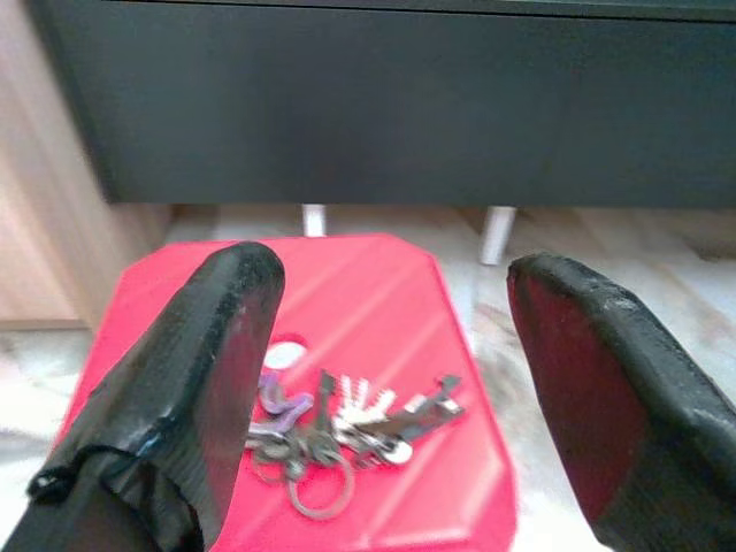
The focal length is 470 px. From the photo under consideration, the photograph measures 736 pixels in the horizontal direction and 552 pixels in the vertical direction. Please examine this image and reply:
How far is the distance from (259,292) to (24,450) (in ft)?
2.83

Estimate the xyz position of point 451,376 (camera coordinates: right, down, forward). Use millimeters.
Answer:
(56, 69, 302)

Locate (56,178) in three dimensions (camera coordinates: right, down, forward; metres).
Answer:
(-0.447, -0.132, 0.674)

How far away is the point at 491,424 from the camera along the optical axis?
0.915 ft

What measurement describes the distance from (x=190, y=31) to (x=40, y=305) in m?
0.49

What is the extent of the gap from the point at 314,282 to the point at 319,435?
0.14 m

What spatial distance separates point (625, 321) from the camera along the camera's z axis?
0.07 meters

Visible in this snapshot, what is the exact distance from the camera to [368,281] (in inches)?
14.81

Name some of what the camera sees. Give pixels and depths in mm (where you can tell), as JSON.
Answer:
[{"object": "keys", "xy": [327, 431], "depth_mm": 267}, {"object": "ring", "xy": [316, 495]}]

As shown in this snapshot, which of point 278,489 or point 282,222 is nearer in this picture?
point 278,489

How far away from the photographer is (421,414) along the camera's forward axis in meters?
0.28

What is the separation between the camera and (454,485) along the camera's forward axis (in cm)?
24.9

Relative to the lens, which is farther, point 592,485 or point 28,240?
point 28,240

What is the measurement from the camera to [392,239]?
0.42m

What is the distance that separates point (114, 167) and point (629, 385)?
2.837ft

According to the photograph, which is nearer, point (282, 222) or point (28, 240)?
point (28, 240)

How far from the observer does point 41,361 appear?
2.792 ft

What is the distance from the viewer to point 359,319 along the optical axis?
0.34 m
